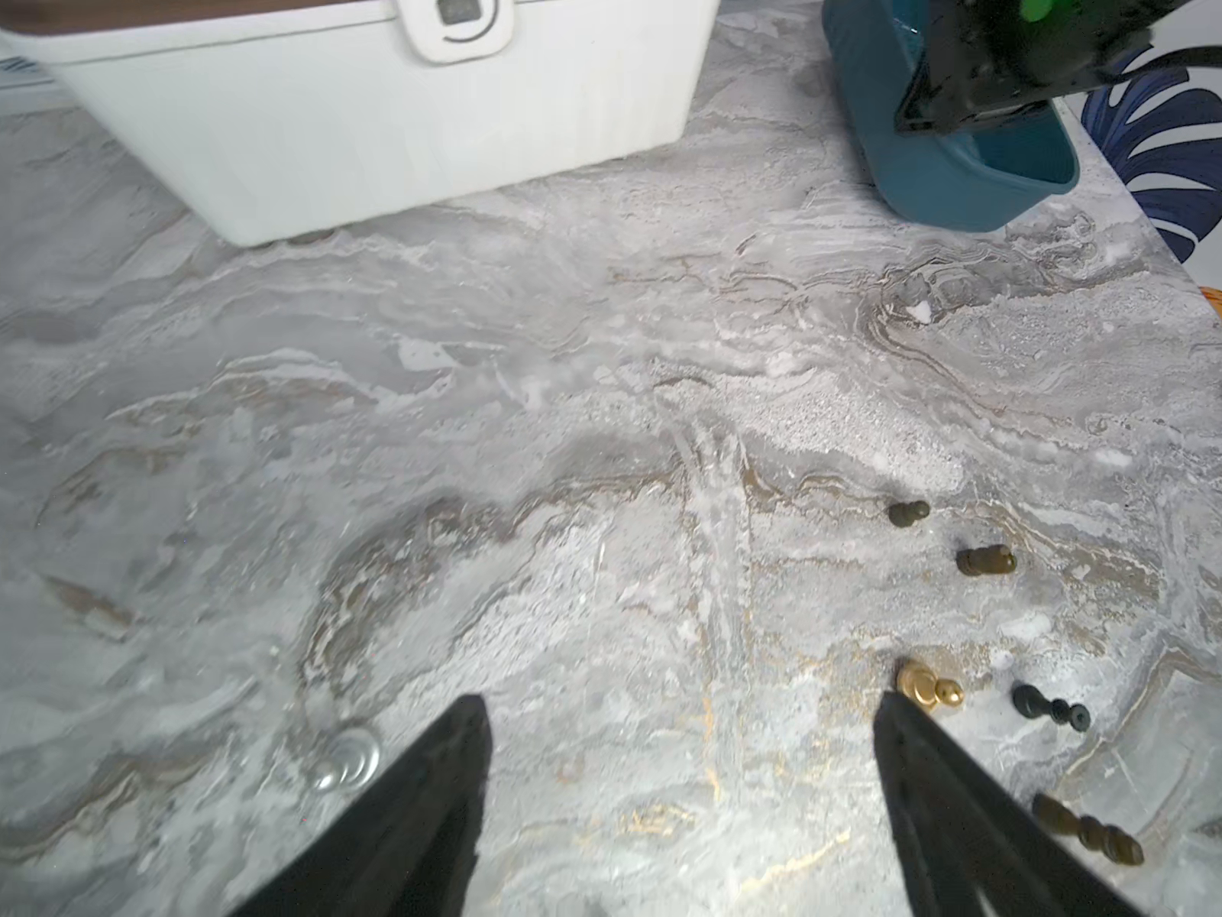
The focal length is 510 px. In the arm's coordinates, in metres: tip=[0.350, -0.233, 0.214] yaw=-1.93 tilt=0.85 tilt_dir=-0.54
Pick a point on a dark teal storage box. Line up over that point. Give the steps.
Dark teal storage box: at (964, 179)
Going straight down, the gripper lands at: (612, 671)
Gap right in the image ≈ 0.220 m
Gap up in the image ≈ 0.290 m
Image right, in the arm's axes = (cos(yaw), sin(yaw)) = (cos(-1.93), sin(-1.93)) = (-0.352, -0.936)
Image up, in the arm's axes = (-sin(yaw), cos(yaw)) = (0.936, -0.352)
Move = gap right × image right + gap up × image up = 0.220 × (-0.352, -0.936) + 0.290 × (0.936, -0.352) = (0.194, -0.308) m
Target = tip + move = (0.350, -0.233) + (0.194, -0.308) = (0.544, -0.541) m
Distance to move = √(0.194² + (-0.308)²) = 0.364 m
Lined up already (within 0.02 m)? 0.364 ≥ 0.02, so no
